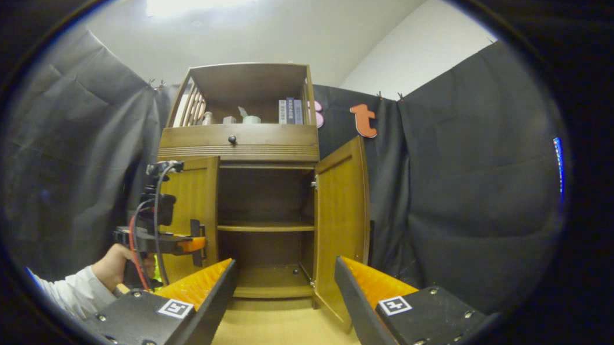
Operator: which of pixel x=432, y=101 and pixel x=324, y=252 does the camera see from farther away
Robot: Pixel x=432, y=101 is further away.
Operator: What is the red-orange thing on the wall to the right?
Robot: It is a decorative letter "t".
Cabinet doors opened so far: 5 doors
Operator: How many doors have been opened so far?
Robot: So far, 5 doors have been opened.
Operator: The inner shelf near x=266, y=226 or pixel x=156, y=109, farther from camera?
Robot: Pixel x=156, y=109, by depth.
Operator: How much distance separates the camera from pixel x=288, y=278?
Robot: 27.2 in.
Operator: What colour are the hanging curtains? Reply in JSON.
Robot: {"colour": "black"}
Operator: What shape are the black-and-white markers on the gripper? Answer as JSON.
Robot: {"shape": "square"}
Operator: What distance is the brown wooden shoe cabinet near x=239, y=144 from the camera at?
Robot: Close to 22.3 in.
